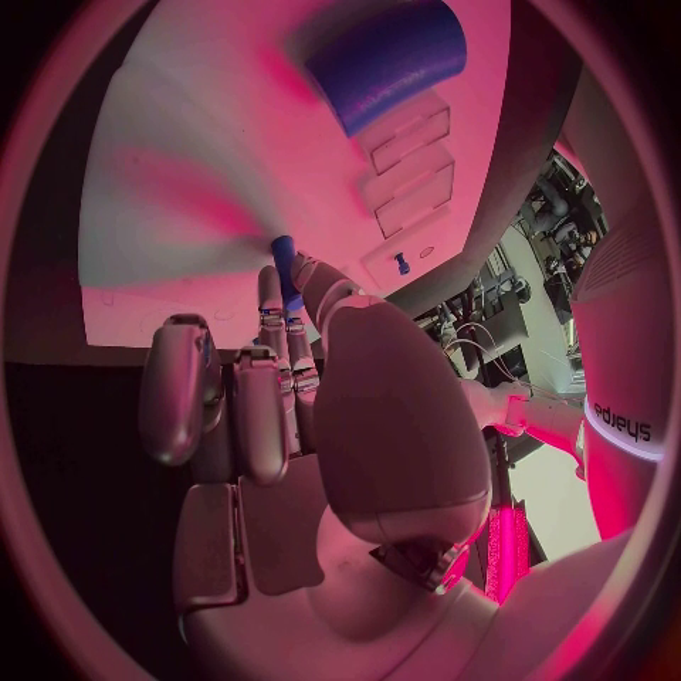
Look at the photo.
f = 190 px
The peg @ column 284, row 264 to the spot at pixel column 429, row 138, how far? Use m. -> Somewhere around 0.115m.
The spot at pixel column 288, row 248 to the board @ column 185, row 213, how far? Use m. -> Somewhere around 0.072m.
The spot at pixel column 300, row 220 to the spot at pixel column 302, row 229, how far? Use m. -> Somewhere around 0.009m.
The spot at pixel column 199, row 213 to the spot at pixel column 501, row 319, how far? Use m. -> Somewhere around 1.765m.
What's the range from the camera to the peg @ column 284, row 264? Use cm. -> I'd estimate 12.6cm.
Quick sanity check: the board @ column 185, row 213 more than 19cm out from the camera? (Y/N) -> N
